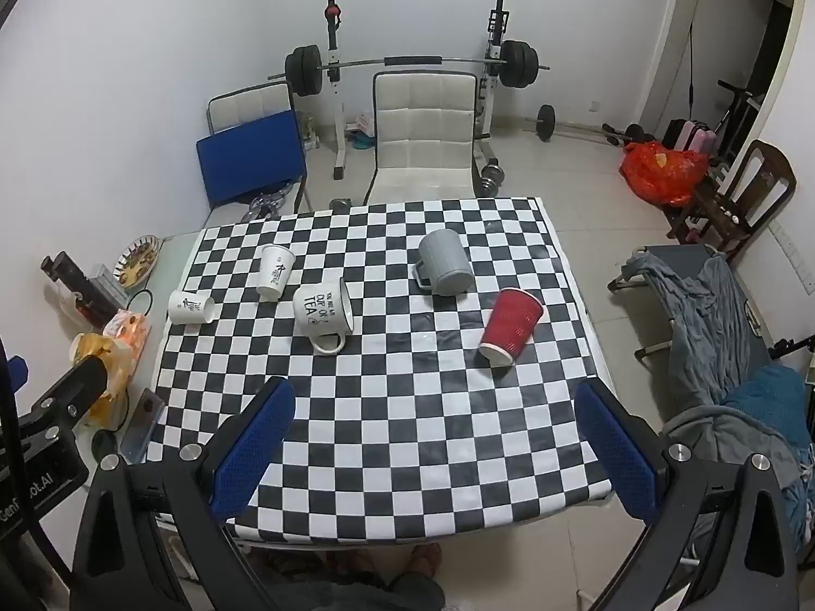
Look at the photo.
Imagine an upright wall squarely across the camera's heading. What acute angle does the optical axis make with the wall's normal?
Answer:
Roughly 58 deg.
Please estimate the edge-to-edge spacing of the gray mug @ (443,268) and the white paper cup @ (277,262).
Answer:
Roughly 24.1 cm.
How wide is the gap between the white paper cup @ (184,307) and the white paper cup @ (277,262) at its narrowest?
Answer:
Roughly 11.0 cm.
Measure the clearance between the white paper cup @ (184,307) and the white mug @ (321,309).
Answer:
Roughly 21.6 cm.
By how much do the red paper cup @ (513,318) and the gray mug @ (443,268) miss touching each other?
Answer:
Roughly 5.8 cm.
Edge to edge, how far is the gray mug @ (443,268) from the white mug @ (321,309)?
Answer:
Roughly 13.5 cm.
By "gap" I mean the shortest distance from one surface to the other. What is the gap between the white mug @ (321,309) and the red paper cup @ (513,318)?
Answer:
Roughly 20.6 cm.
